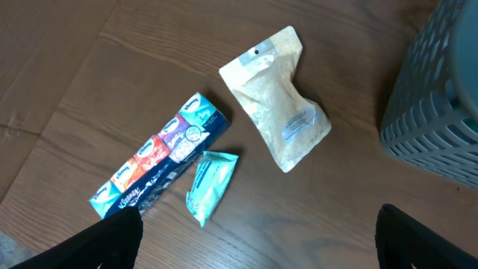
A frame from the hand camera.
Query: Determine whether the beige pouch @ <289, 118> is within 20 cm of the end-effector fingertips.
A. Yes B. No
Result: B
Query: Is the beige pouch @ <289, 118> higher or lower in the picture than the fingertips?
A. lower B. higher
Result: B
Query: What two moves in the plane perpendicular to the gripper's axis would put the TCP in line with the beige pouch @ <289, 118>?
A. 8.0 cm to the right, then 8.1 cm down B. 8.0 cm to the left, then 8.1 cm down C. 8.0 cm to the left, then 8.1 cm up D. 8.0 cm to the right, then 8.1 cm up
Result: A
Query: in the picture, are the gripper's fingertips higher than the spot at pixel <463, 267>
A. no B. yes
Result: B
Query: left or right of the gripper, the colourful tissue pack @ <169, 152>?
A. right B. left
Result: B
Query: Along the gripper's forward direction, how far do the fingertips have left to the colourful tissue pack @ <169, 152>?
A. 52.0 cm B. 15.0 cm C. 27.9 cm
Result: C
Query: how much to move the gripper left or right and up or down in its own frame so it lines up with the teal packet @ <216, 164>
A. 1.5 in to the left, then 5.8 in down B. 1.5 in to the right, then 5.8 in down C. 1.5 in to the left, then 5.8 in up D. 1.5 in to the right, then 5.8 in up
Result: A
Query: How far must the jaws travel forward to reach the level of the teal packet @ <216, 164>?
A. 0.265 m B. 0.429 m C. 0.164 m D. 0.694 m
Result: A
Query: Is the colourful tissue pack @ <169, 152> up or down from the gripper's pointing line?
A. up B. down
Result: B
